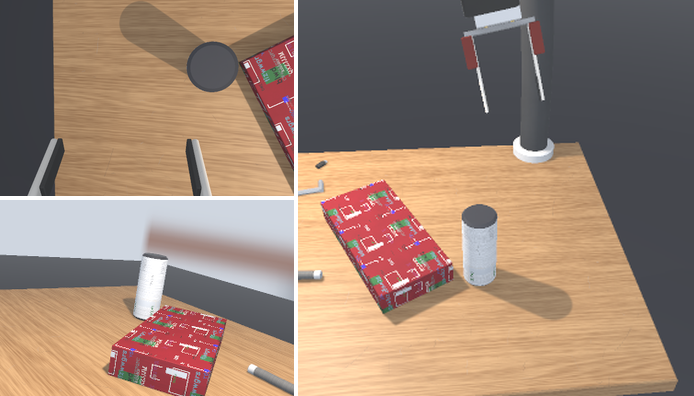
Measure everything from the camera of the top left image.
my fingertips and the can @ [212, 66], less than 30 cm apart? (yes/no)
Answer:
Yes
